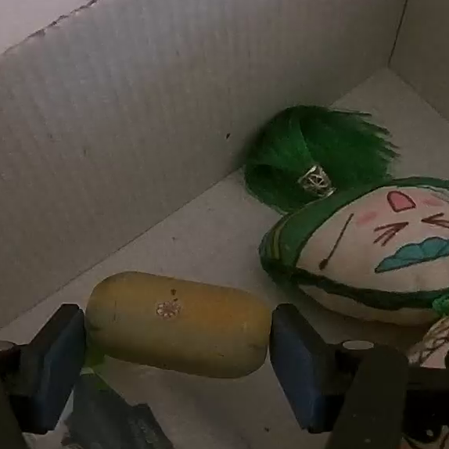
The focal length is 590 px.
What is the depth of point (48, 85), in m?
0.141
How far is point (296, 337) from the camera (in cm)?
12.2
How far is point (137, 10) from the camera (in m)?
0.141
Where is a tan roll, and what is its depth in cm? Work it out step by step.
Pixel: (141, 318)
Opposite edges: (170, 369), (185, 281)
Size in the image = √((185 - 170)² + (369 - 281)²) = 89 px
Actual size ≈ 2.4 cm
Distance from the camera = focal length × actual size / size in the image = 590 × 2.4 / 89 = 15.9 cm
